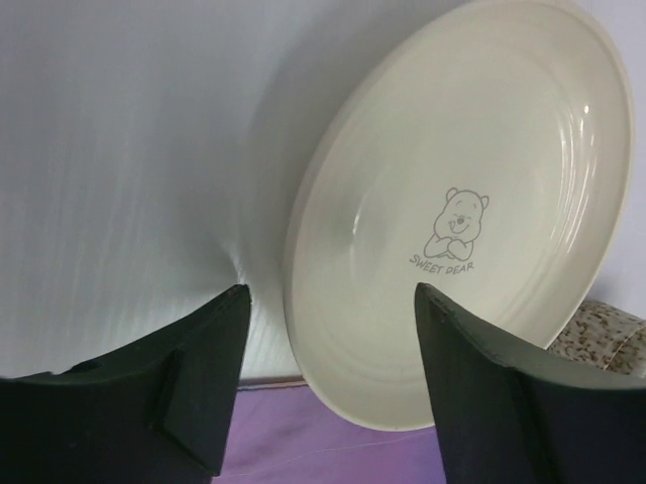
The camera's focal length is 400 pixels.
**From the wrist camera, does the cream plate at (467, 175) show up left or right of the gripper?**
Right.

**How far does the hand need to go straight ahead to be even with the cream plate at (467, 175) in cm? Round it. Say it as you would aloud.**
Six centimetres.

